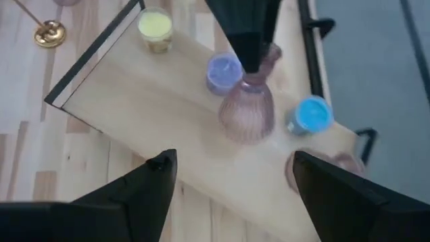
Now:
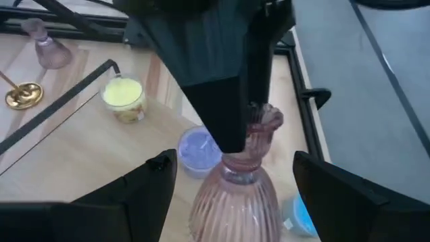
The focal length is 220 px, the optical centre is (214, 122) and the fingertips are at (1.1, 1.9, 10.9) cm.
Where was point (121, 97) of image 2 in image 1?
[154, 29]
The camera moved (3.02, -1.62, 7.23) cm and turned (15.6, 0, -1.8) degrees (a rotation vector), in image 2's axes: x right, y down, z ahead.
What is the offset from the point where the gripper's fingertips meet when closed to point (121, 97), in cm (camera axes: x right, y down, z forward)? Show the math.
Same point in image 1: (154, 29)
Lens distortion: small
Without the rotation = (154, 29) rotated by (-15.6, 0, 1.8) degrees = (160, 92)
Disparity in x = 160 − 121 = 39 px
Pixels from centre = 160 − 214 = -54 px
Depth = (focal length × move right − pixels from centre × move ahead) ÷ disparity = (220 × 3.02 − (-54) × 7.23) ÷ 39 = (664.4 − (-390.42)) ÷ 39 = 1054.82 ÷ 39 = 27.0 cm
Right of the camera = (x − centre x) × depth ÷ focal length = (121 − 214) × 27.0 ÷ 220 = -11.4 cm
Down from the camera = (y − centre y) × depth ÷ focal length = (97 − 122) × 27.0 ÷ 220 = -3.1 cm
From the fingertips = (right, down, depth) − fingertips = (-11.4, -3.1, 27.0) − (1.1, 1.9, 10.9) = (-12.5, -5.0, 16.1) cm
Between the fingers? no
